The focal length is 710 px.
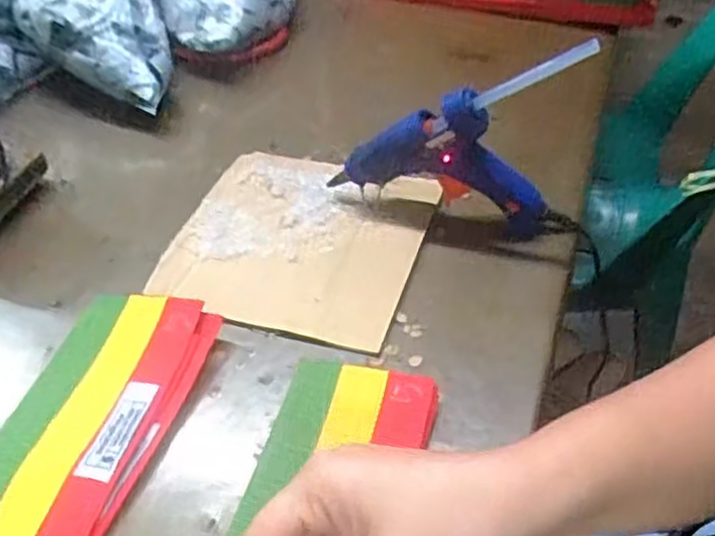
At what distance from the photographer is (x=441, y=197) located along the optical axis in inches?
19.43

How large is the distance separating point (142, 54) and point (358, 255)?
26.0 centimetres

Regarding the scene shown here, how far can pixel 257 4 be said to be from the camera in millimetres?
652

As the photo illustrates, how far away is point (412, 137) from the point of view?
452mm

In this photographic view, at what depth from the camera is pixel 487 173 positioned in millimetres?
457

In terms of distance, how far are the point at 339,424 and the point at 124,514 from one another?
11.6 centimetres

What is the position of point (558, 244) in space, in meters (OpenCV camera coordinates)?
(0.139, -0.015, 0.476)

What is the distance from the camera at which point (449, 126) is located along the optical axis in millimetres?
440

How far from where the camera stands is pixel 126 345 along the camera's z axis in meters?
0.423

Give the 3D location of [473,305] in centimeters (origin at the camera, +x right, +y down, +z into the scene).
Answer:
(7.4, 2.4, 44.1)

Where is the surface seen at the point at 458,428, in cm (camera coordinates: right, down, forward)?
(5.9, 9.2, 39.5)

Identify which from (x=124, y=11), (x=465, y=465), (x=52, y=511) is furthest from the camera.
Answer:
(x=124, y=11)

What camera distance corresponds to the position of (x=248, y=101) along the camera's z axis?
685 millimetres

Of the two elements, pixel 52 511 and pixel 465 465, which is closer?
pixel 465 465

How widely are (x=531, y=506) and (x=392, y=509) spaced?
0.053 metres

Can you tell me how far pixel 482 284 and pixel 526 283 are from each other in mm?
30

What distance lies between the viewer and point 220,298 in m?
0.451

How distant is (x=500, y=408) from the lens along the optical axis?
0.400m

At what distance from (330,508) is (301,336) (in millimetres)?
185

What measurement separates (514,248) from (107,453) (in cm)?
28.3

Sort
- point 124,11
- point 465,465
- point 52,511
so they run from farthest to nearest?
point 124,11 > point 52,511 > point 465,465
